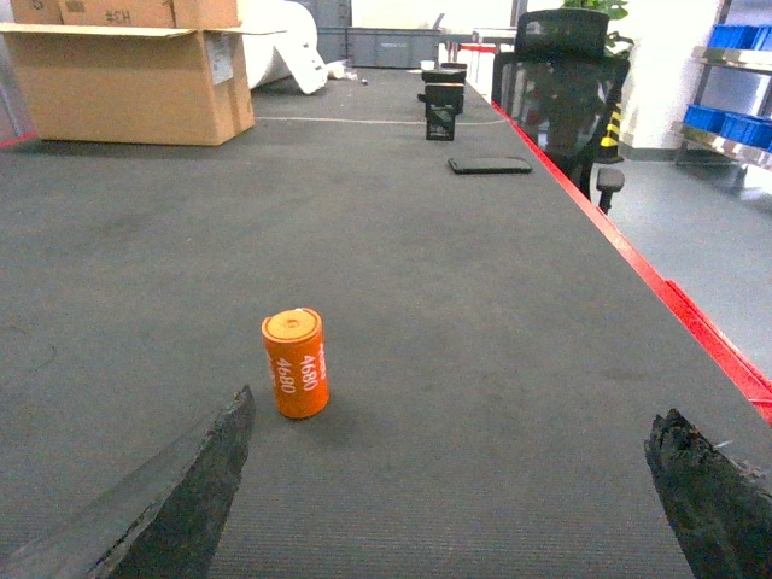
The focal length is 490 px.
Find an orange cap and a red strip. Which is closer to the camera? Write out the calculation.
Orange cap: at (296, 361), depth ≈ 36.2 cm
Red strip: at (676, 302), depth ≈ 58.0 cm
Compare the depths: 36.2 < 58.0
Answer: orange cap
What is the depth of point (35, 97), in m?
1.130
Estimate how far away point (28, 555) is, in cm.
6.1
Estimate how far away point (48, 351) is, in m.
0.465
